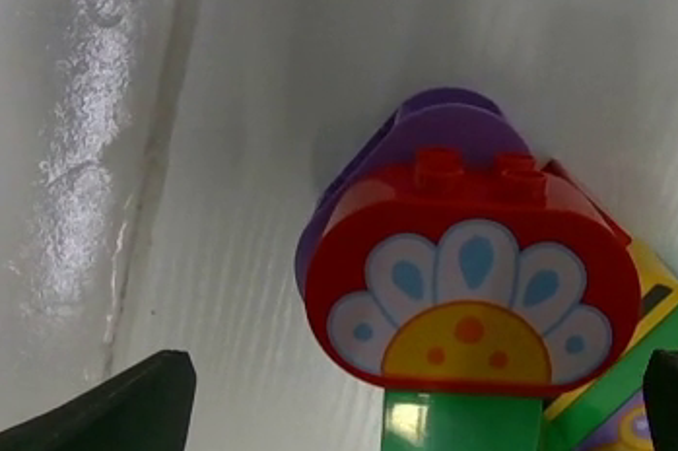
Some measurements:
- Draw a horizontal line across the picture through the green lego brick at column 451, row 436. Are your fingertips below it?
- No.
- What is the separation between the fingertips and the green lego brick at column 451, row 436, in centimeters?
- Distance is 1.6cm.
